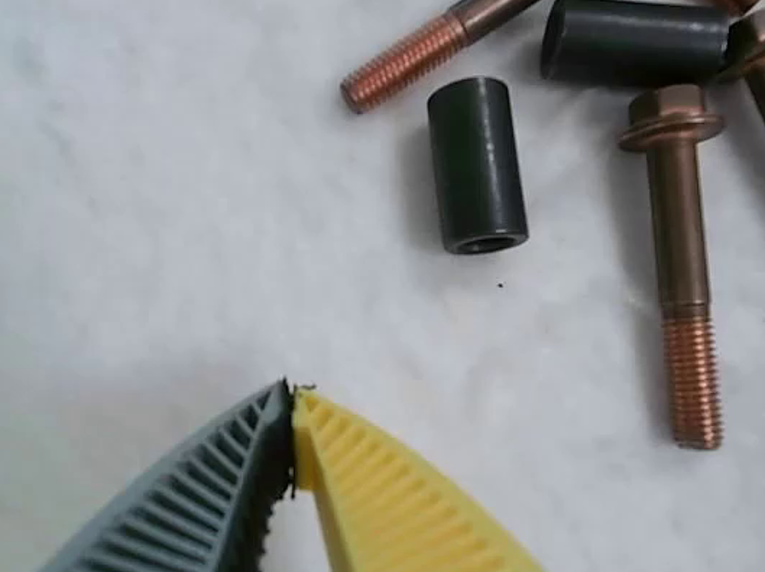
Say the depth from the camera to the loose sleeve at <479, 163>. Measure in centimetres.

Roughly 13.7 centimetres

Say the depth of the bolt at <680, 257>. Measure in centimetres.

Roughly 13.7 centimetres

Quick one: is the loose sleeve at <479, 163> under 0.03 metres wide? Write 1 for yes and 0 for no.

1

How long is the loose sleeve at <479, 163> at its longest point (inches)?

Roughly 1.5 inches

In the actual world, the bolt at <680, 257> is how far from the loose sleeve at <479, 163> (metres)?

Roughly 0.046 metres

